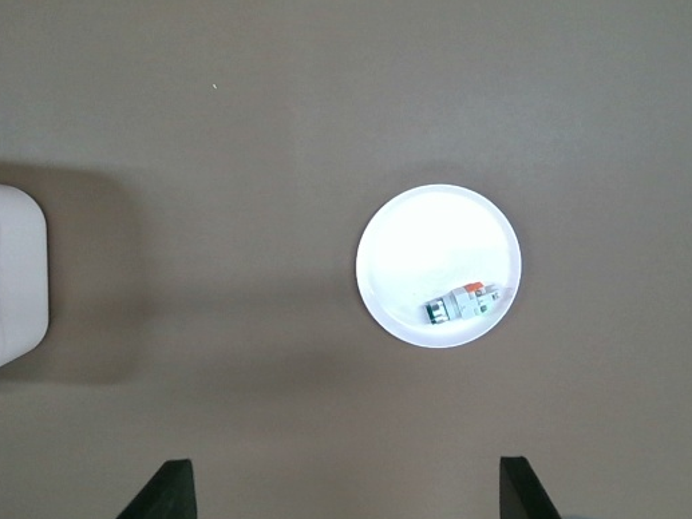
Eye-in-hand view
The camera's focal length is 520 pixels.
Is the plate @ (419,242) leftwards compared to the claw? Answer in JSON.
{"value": false}

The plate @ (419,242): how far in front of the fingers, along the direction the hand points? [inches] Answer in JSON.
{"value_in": 17.2}

